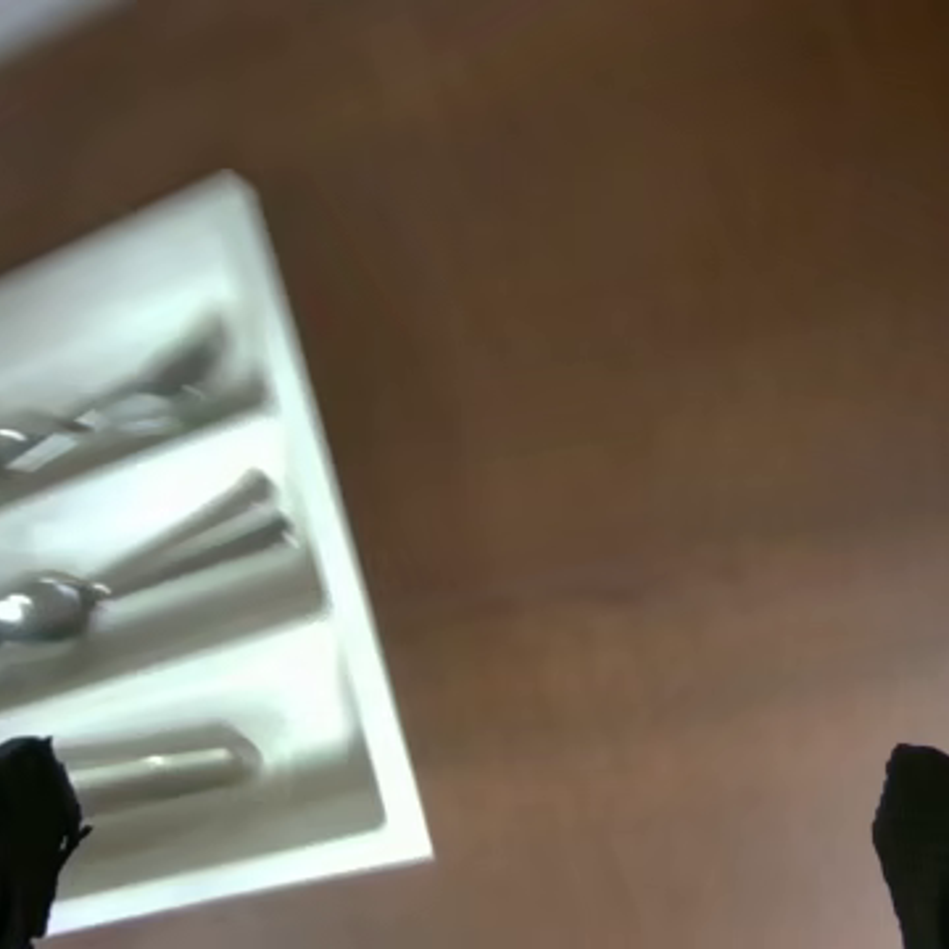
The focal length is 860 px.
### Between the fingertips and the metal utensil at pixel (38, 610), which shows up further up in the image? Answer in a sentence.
The metal utensil at pixel (38, 610) is further up in the image.

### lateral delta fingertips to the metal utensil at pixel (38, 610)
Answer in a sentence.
With respect to the gripper tips, the lateral displacement of the metal utensil at pixel (38, 610) is 24.0 cm left.

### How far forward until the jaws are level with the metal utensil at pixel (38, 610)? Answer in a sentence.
The forward distance from the fingertips along the approach axis to the metal utensil at pixel (38, 610) is 32.4 cm.

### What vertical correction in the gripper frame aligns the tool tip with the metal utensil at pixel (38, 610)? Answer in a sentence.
In gripper coordinates, the vertical correction needed to align with the metal utensil at pixel (38, 610) is 19.4 cm down.

